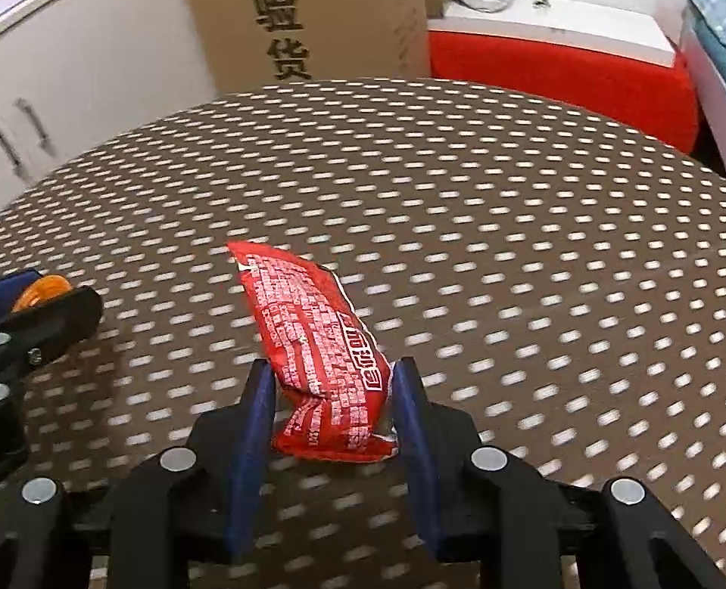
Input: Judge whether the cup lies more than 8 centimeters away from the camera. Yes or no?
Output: Not in view.
Input: Is there a red snack wrapper in this image? Yes or no?
Output: Yes.
